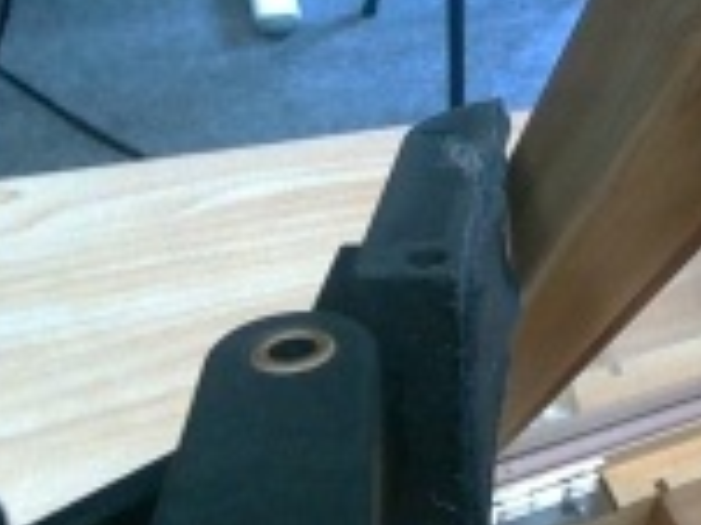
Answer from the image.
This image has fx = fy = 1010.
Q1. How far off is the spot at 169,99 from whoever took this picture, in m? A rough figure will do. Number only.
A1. 1.46

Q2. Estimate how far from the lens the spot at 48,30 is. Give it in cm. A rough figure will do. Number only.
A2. 157

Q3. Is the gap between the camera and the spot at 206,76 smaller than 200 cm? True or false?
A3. True

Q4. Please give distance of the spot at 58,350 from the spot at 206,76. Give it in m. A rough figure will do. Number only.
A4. 1.14

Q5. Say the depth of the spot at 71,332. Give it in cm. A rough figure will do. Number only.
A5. 40

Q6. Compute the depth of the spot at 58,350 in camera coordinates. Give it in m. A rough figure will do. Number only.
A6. 0.40

